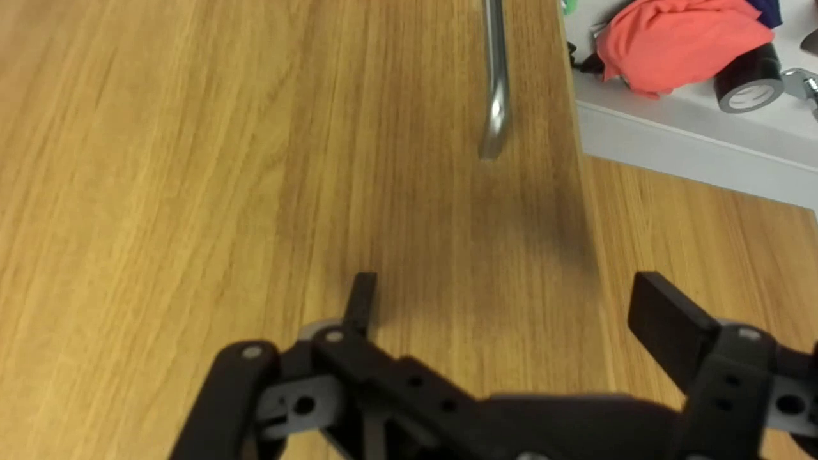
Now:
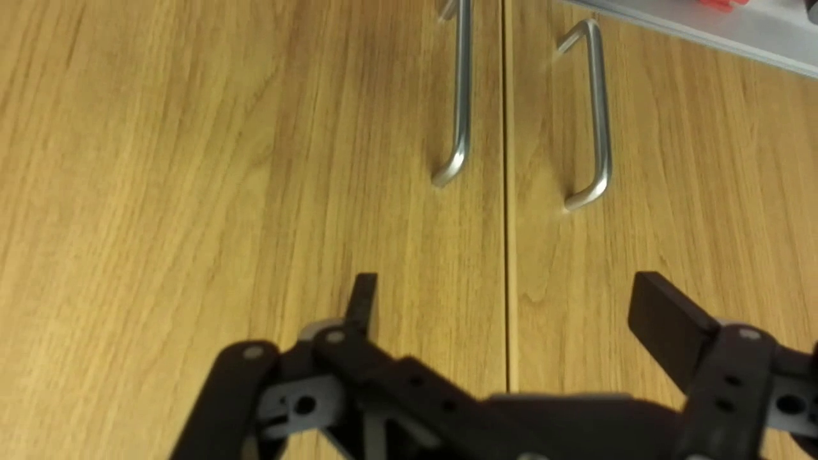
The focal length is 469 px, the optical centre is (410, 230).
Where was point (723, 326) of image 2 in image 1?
on the gripper
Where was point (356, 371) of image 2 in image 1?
on the gripper
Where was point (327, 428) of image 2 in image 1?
on the gripper
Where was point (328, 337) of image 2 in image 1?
on the gripper
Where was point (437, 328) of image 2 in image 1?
hidden
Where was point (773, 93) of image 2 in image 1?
[663, 195]
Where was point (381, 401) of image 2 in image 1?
on the gripper
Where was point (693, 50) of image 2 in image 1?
[601, 166]
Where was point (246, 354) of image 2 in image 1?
on the gripper
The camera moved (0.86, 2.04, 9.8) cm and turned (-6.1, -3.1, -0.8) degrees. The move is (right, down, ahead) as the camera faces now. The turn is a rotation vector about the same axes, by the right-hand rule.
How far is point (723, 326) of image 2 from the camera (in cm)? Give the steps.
In image 1: it moves with the camera, so can't triangulate
Depth ≈ 12.3 cm
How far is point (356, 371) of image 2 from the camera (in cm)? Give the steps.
In image 1: it moves with the camera, so can't triangulate
Depth ≈ 10.0 cm
